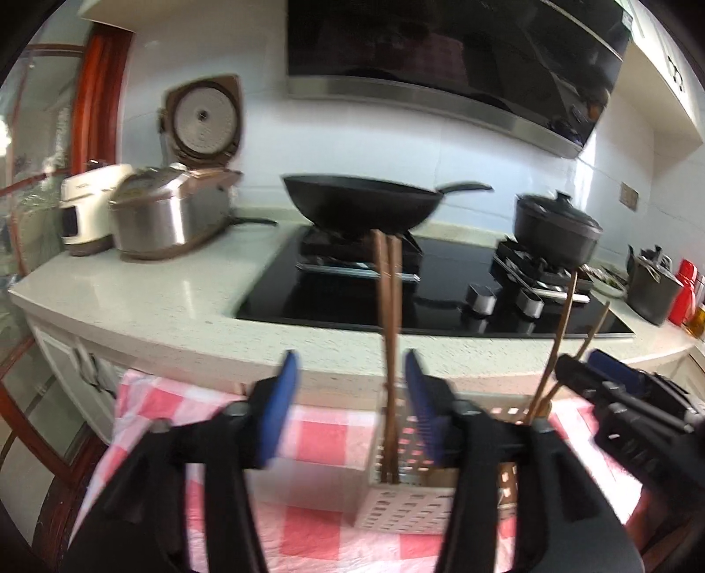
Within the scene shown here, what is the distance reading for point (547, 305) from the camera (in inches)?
17.11

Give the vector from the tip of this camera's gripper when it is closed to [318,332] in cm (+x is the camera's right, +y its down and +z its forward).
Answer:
(-3.9, 1.6, 19.2)

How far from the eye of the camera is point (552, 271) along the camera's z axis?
47.1 centimetres

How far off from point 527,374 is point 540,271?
0.29 m

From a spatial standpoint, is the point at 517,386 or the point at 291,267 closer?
the point at 517,386

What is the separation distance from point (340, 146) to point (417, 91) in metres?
0.27

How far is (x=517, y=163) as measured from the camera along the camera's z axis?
69.0cm

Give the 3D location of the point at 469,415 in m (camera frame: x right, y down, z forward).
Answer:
(0.036, 0.038, 0.072)

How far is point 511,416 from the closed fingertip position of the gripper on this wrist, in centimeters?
16.1

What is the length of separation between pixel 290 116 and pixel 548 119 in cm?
75.1

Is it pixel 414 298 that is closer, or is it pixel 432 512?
pixel 432 512

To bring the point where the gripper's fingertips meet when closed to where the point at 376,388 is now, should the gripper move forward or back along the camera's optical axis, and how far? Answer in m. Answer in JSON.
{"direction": "forward", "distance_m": 0.144}

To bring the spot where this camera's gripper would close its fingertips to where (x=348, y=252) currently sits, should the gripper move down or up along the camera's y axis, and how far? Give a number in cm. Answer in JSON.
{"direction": "up", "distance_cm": 9.8}

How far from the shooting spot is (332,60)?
0.47 metres

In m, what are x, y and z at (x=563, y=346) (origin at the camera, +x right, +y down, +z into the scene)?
(0.332, 0.088, 0.325)

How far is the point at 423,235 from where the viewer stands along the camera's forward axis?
76.4cm

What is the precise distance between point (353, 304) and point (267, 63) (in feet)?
2.48

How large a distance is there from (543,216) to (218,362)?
2.001 ft

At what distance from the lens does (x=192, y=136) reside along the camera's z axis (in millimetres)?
588

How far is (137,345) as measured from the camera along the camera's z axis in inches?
10.66

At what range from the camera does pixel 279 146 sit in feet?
2.29

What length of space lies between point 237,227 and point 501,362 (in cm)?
68.7

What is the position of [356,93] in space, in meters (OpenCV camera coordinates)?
(0.012, -0.496, 0.557)

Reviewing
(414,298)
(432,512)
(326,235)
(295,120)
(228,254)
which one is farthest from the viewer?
(295,120)

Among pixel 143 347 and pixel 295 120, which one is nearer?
pixel 143 347

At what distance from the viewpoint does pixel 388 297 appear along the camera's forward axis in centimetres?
15.1

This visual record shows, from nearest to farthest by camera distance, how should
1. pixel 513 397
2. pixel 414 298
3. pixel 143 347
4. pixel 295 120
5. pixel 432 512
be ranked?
pixel 432 512, pixel 513 397, pixel 143 347, pixel 414 298, pixel 295 120
